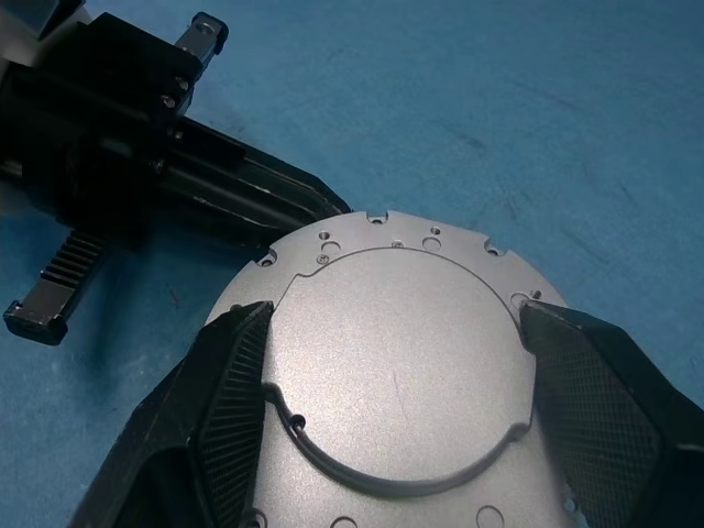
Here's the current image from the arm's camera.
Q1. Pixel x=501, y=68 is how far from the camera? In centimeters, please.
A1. 23.1 cm.

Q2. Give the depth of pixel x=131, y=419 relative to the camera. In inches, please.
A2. 2.5 in.

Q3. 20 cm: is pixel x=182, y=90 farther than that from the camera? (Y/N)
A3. N.

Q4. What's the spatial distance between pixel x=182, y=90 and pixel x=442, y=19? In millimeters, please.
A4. 193 mm.

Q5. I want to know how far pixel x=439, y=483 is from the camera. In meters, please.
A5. 0.078 m.

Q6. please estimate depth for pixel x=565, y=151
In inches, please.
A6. 7.9 in.

